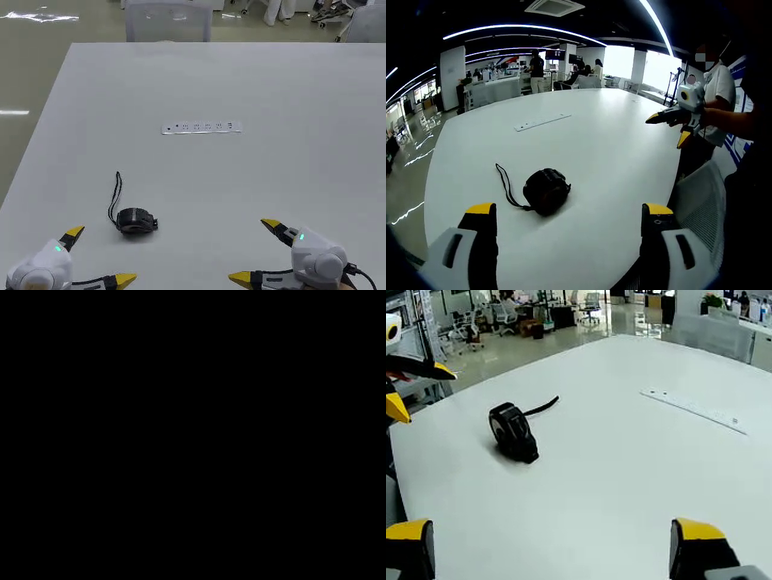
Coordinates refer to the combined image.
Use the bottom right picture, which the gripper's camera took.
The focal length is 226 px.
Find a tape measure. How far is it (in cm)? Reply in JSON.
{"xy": [514, 432], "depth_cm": 36.2}
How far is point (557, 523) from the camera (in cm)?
27.2
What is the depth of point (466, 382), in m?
2.829
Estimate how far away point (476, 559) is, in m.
0.230
